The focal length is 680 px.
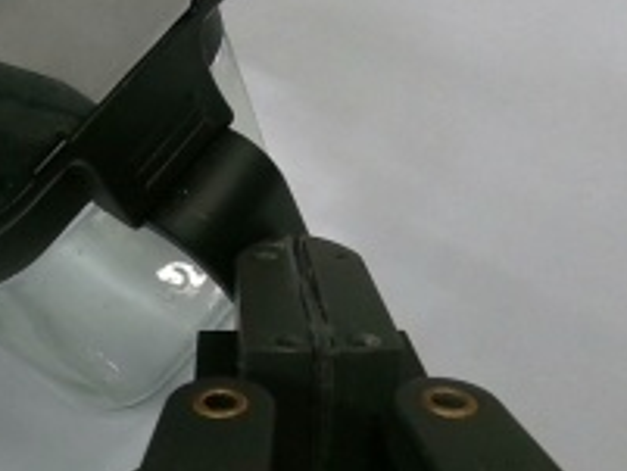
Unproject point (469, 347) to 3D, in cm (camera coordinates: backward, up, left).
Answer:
(-15.4, -2.5, -3.4)

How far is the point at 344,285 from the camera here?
88 mm

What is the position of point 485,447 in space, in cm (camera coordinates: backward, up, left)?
(-6.4, -2.0, -1.6)

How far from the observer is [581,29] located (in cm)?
19.6

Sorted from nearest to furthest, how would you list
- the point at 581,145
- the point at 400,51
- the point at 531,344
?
1. the point at 531,344
2. the point at 581,145
3. the point at 400,51

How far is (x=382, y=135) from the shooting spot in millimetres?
188

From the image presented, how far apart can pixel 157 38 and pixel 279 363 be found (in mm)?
44

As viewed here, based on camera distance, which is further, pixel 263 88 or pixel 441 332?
pixel 263 88

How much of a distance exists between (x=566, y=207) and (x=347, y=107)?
64mm

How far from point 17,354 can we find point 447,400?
0.442 ft

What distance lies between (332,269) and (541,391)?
7.6 cm

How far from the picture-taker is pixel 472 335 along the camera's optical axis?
0.509ft

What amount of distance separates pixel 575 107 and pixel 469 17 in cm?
4.4

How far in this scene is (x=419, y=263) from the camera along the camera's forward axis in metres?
0.166

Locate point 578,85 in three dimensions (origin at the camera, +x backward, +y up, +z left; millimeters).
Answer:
(-186, 39, -68)

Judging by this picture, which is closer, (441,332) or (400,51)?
(441,332)

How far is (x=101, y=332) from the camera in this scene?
16.9cm

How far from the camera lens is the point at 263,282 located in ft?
0.279

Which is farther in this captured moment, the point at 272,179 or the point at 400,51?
the point at 400,51

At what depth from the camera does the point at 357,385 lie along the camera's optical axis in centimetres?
7.4

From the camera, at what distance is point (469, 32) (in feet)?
0.666

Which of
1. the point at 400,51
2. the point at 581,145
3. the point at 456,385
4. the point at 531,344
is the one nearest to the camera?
the point at 456,385

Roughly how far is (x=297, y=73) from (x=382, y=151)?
0.040 meters
